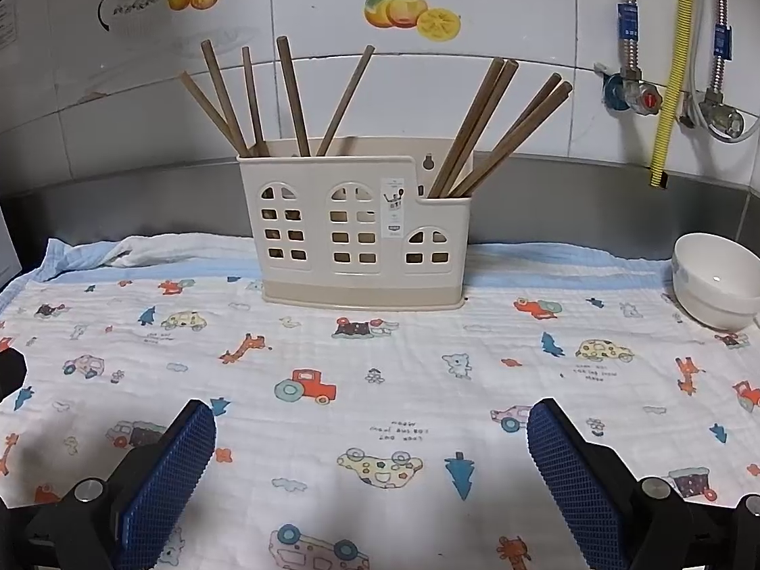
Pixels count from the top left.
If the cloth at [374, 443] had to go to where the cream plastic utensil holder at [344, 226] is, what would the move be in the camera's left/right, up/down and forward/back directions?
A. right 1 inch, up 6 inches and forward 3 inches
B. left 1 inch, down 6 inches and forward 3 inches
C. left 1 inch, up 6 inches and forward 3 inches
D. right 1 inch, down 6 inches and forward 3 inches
C

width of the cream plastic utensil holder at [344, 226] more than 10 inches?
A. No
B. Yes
A

